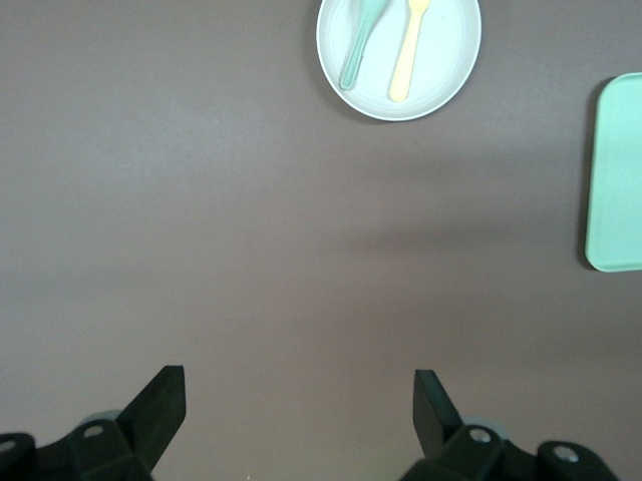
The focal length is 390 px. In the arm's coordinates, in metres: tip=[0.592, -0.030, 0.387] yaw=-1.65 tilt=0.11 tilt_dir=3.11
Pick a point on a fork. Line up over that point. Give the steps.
Fork: at (399, 87)
Spot straight below the gripper: (315, 234)
Gap right in the picture ≈ 0.113 m
Gap up in the picture ≈ 0.193 m
Picture right, in the arm's axes = (cos(yaw), sin(yaw)) = (cos(-1.65), sin(-1.65)) = (-0.079, -0.997)
Picture up, in the arm's axes = (-sin(yaw), cos(yaw)) = (0.997, -0.079)
Move = gap right * picture right + gap up * picture up = 0.113 * (-0.079, -0.997) + 0.193 * (0.997, -0.079) = (0.183, -0.128) m
Goal = tip + move = (0.592, -0.030) + (0.183, -0.128) = (0.775, -0.158) m
Distance to move = sqrt(0.183^2 + (-0.128)^2) = 0.223 m
Lined up already (within 0.02 m)? 0.223 >= 0.02, so no
